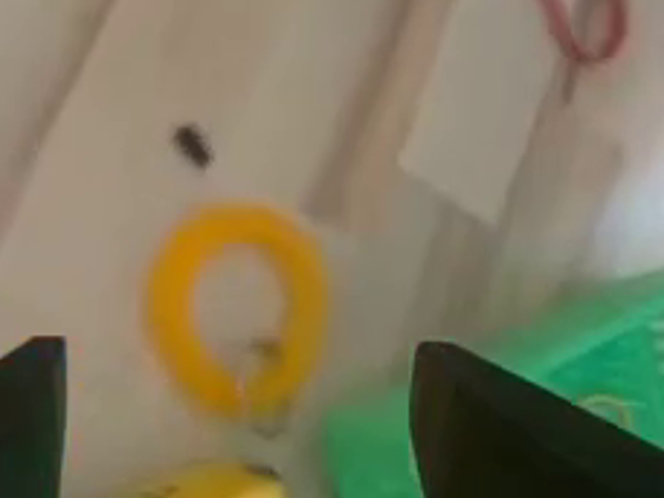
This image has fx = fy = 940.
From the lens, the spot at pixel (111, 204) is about 0.220 m away.
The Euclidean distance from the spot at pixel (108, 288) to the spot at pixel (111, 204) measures 0.020 m.
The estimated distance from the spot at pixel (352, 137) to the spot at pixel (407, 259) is 0.038 m.
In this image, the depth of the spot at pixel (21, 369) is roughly 0.091 m.
